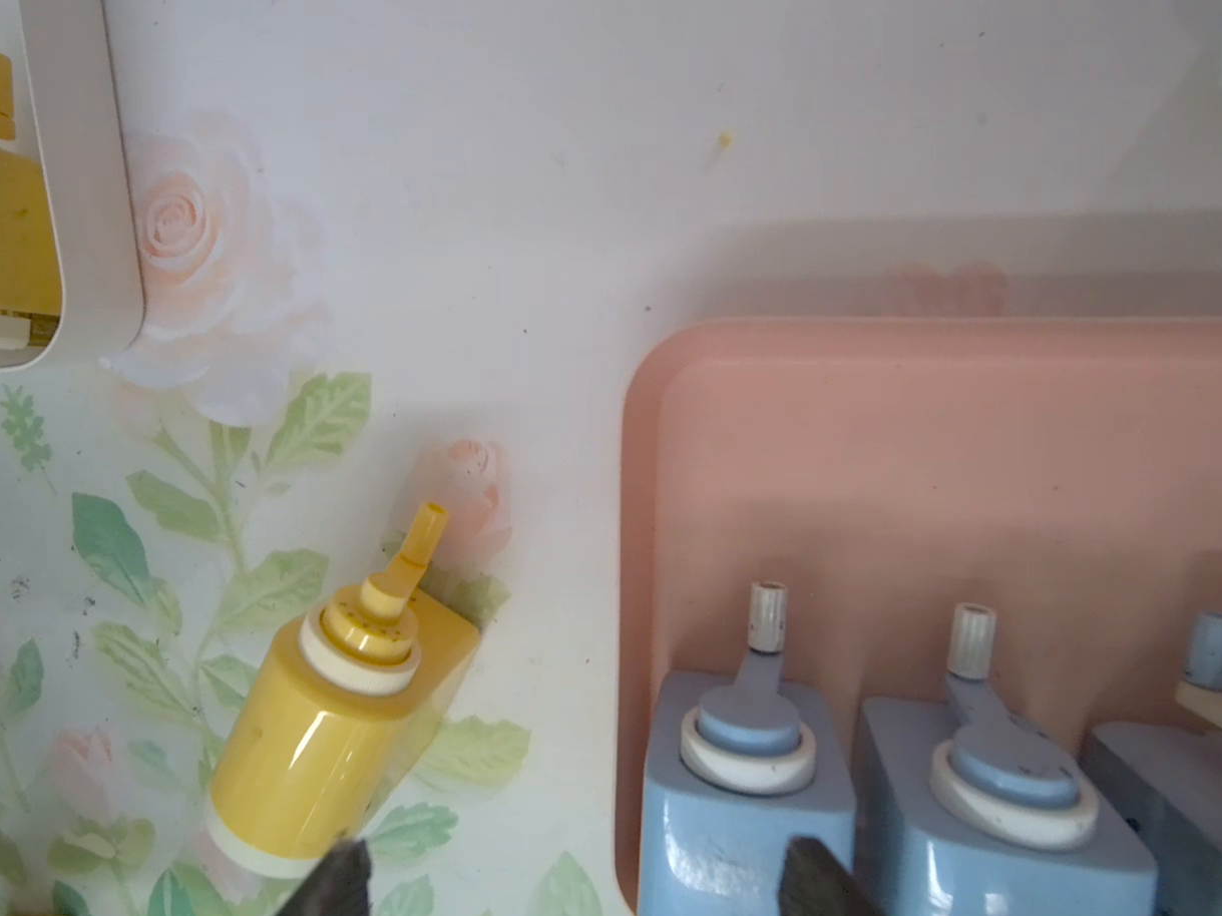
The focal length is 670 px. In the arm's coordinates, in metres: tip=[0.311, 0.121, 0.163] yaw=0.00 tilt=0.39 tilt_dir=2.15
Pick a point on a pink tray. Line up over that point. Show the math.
Pink tray: pixel (1104, 475)
Where the gripper would land: (670, 573)
Gap right in the image ≈ 0.132 m
Gap up in the image ≈ 0.038 m
Image right, in the arm's axes = (cos(yaw), sin(yaw)) = (cos(0.00), sin(0.00)) = (1.000, 0.000)
Image up, in the arm's axes = (-sin(yaw), cos(yaw)) = (0.000, 1.000)
Move = gap right × image right + gap up × image up = 0.132 × (1.000, 0.000) + 0.038 × (0.000, 1.000) = (0.132, 0.038) m
Goal = tip + move = (0.311, 0.121) + (0.132, 0.038) = (0.443, 0.159) m
Distance to move = √(0.132² + 0.038²) = 0.137 m
Lined up to begin with (within 0.02 m)? 0.137 ≥ 0.02, so no
